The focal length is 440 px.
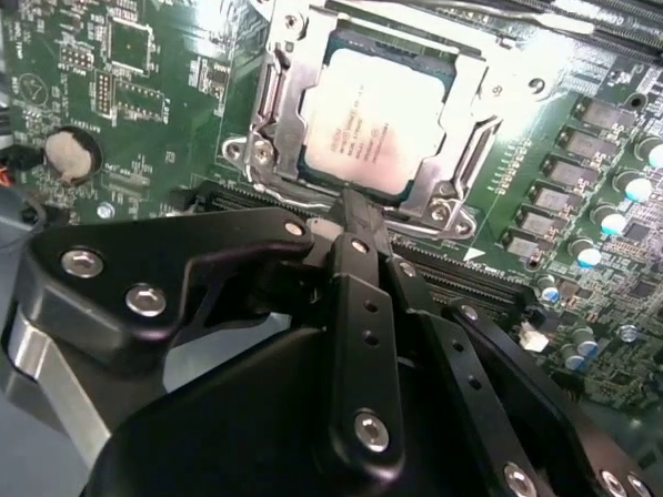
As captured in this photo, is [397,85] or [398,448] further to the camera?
[397,85]

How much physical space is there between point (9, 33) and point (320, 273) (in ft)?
0.52

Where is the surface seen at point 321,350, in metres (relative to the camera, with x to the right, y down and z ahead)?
(-0.002, 0.020, 0.085)

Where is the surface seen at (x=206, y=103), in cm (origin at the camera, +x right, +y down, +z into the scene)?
(-4.8, -5.5, 16.5)

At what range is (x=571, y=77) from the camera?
0.14 meters

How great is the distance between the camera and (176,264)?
81 millimetres

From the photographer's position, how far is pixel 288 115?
15.5 cm

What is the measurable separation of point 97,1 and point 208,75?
0.151ft

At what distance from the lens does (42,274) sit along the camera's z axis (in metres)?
0.07

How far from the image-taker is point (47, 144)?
17.7 cm

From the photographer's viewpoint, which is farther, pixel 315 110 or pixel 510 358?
pixel 315 110

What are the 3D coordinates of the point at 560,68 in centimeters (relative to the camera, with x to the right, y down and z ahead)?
(7.4, -5.8, 14.1)

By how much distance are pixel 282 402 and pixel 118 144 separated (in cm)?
15.1

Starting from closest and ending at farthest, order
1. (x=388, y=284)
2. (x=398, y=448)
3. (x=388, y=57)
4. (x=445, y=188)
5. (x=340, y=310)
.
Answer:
(x=398, y=448)
(x=340, y=310)
(x=388, y=284)
(x=388, y=57)
(x=445, y=188)

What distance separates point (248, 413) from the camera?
0.07 m

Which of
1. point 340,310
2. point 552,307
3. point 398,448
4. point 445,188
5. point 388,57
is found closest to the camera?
point 398,448

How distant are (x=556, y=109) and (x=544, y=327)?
8.0cm

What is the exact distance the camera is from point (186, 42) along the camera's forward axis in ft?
0.51

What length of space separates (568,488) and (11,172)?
213mm

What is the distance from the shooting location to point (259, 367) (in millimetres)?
76

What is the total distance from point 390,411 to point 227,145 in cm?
13.2

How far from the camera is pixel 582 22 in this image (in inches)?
5.24
